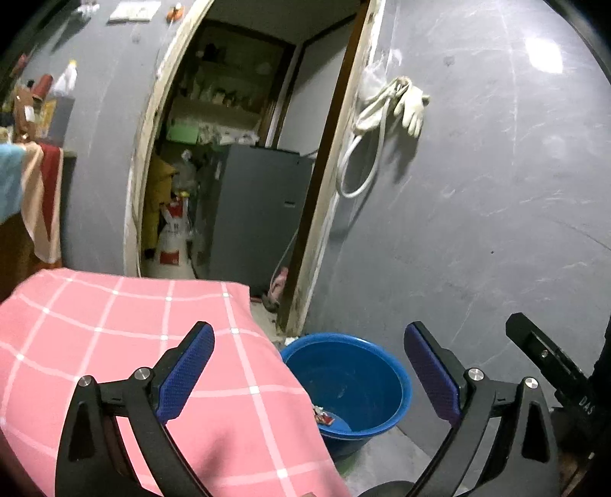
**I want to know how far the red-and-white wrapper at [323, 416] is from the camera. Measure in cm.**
approximately 53.0 centimetres

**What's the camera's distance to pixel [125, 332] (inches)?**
approximately 9.5 inches

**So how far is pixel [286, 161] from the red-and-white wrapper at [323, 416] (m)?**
approximately 1.129 metres

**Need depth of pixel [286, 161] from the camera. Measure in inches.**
approximately 45.2 inches

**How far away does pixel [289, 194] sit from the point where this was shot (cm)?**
approximately 124.4 centimetres

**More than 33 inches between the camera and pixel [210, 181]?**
yes

